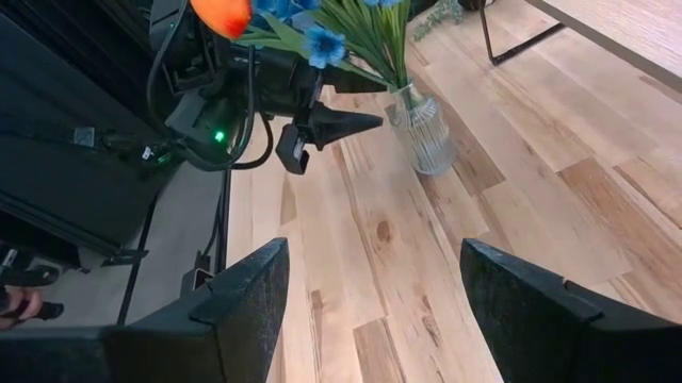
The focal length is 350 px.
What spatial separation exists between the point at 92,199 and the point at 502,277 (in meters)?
2.63

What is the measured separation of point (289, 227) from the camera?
0.51 m

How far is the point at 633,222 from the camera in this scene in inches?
12.02

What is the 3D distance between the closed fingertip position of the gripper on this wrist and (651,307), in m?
0.28

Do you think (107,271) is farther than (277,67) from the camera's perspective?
Yes

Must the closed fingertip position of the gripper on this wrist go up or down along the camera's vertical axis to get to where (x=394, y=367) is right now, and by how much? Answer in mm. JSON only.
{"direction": "down", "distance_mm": 151}

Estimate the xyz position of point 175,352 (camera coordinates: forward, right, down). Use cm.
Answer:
(4.7, -2.4, 2.2)

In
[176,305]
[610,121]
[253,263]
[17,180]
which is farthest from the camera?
[17,180]

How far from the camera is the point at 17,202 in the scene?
183.4 centimetres

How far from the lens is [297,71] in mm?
364

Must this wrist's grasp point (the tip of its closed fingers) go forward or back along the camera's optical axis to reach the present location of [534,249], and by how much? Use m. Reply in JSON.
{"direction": "forward", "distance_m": 0.223}

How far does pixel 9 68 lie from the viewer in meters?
1.84

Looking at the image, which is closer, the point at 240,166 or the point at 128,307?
the point at 240,166

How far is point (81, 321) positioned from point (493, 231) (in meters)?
2.58

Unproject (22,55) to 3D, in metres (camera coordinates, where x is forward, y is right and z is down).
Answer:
(1.893, -1.796, -0.749)

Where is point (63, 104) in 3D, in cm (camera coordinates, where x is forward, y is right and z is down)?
(203.4, -169.4, -51.6)

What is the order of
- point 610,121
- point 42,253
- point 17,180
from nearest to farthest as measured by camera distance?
point 610,121 < point 17,180 < point 42,253

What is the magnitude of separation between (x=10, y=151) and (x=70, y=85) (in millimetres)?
520

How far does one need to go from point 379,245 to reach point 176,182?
8.213 ft

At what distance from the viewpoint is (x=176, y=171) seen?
2.64 meters

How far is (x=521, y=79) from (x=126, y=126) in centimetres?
260.8

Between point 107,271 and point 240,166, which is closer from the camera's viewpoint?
point 240,166

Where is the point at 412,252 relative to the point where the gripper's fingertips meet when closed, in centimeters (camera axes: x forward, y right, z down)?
(28.3, 6.3, 5.1)

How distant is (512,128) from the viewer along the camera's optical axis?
1.394ft

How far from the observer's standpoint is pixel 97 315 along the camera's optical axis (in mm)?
2028

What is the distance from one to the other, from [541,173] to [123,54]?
2844mm

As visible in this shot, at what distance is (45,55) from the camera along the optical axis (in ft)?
6.50
